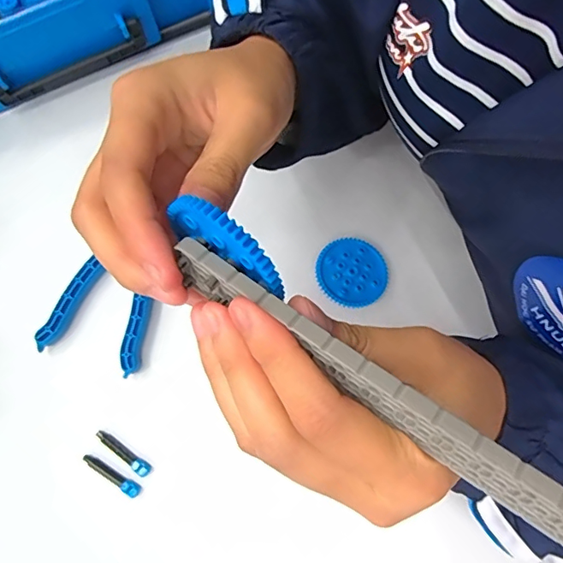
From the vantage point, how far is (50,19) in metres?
0.35

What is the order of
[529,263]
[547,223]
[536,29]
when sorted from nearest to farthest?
[536,29] < [547,223] < [529,263]

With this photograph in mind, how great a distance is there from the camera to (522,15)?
0.602ft

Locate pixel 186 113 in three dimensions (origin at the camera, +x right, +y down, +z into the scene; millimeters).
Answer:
(-38, -68, 201)

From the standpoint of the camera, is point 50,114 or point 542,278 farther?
point 50,114

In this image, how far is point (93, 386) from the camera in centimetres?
34.5

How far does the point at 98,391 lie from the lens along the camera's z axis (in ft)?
1.13

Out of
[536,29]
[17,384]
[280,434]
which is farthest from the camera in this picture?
[17,384]

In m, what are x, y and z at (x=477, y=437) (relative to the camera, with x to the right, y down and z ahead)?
(0.055, 0.044, 0.135)

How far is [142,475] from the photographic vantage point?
0.32m

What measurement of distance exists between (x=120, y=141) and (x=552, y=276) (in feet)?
0.63

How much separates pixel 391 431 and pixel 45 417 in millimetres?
277

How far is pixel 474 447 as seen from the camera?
0.439 feet

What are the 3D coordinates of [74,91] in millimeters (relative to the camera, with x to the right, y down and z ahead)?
(-167, -153, 405)

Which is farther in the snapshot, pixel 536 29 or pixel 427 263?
pixel 427 263

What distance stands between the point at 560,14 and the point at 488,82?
0.138 ft

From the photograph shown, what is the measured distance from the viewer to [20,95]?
386mm

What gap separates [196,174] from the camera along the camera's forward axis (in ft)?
0.62

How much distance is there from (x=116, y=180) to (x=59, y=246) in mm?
241

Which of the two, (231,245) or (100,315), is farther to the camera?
(100,315)

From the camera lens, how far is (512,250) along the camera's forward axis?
0.24 meters

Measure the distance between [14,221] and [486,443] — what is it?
373mm

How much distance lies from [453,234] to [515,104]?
0.17m
